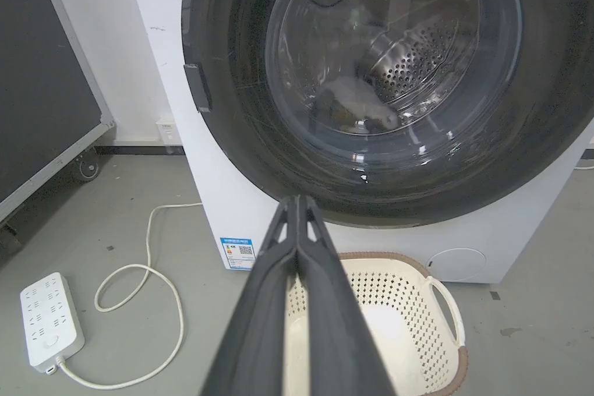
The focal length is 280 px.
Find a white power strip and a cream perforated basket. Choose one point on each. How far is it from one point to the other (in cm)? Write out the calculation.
White power strip: pixel (55, 340), depth ≈ 56.5 cm
Cream perforated basket: pixel (394, 286), depth ≈ 56.5 cm
Difference across the image ≈ 70.8 cm
Depth difference = 56.5 - 56.5 = 0.0 cm
Total distance = √(difference across the image² + depth difference²) = √(70.8² + 0.0²) = 70.8 cm
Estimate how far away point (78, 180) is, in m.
1.099
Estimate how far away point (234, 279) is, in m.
0.689
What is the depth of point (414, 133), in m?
0.443
